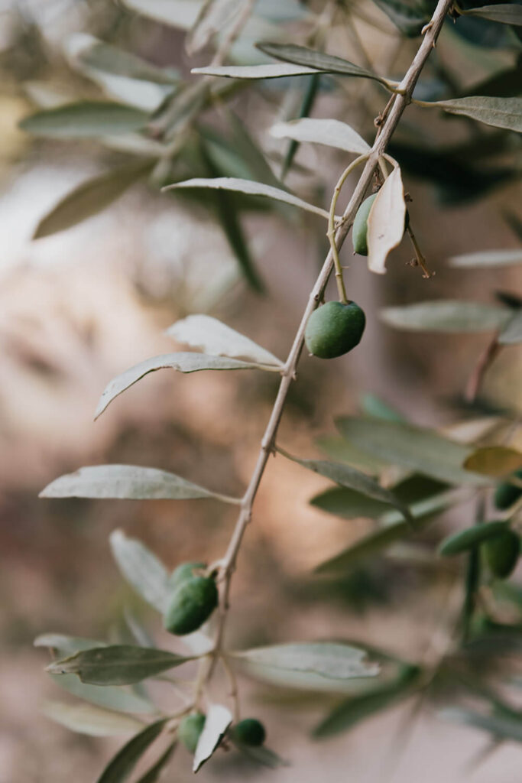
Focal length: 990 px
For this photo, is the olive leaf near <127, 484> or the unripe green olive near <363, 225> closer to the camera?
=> The unripe green olive is in front.
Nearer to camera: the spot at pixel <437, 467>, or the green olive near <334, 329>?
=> It's the green olive near <334, 329>.
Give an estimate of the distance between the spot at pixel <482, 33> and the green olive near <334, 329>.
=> Looks like 18.2 centimeters.
